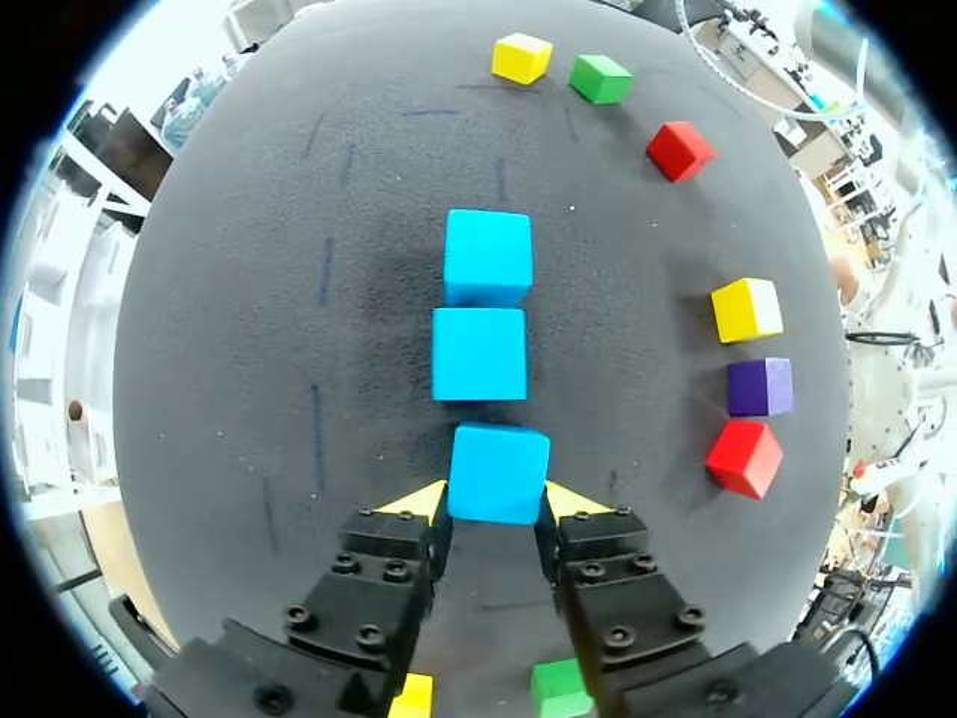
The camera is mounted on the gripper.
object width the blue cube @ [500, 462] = 3.0 centimeters
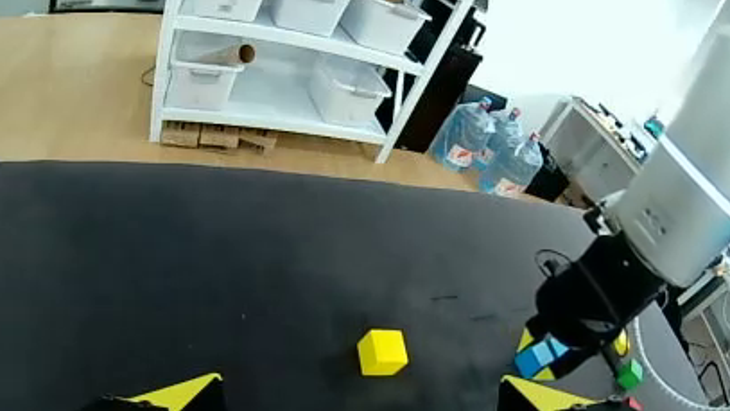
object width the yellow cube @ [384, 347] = 3.9 centimeters
